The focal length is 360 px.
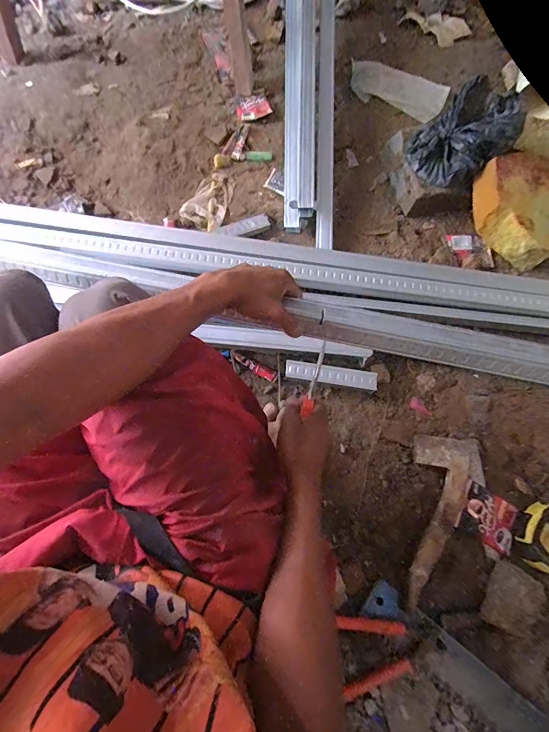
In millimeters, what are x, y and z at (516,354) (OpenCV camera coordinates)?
(294, -14, 437)

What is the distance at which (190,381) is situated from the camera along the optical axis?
391 mm

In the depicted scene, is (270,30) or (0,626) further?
(270,30)

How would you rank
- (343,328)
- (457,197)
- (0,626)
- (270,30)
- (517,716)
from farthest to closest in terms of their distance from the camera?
(270,30), (457,197), (517,716), (343,328), (0,626)

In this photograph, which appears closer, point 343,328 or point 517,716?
point 343,328

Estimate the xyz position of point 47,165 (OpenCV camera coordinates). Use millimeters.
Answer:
(-535, -473, 850)

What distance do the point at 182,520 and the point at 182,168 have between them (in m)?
0.833

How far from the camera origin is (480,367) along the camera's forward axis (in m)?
0.450

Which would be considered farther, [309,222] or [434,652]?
[309,222]

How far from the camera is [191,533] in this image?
34.4cm

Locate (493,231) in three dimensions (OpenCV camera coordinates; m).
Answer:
(0.468, -0.287, 0.772)

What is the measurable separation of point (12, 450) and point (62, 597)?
108mm

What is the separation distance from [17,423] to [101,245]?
540 millimetres

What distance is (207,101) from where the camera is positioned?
95.7 centimetres

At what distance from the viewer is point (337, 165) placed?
924 mm

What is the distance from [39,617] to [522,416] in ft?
2.616

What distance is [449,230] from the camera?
33.54 inches

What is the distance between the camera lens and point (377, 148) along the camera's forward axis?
0.915 m

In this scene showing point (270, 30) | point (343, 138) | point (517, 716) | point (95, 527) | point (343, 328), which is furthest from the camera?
point (270, 30)

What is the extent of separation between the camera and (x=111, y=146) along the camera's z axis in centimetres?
87.8

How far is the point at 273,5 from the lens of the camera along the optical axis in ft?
3.410

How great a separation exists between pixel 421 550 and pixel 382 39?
4.374 feet

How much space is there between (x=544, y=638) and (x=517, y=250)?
719 mm
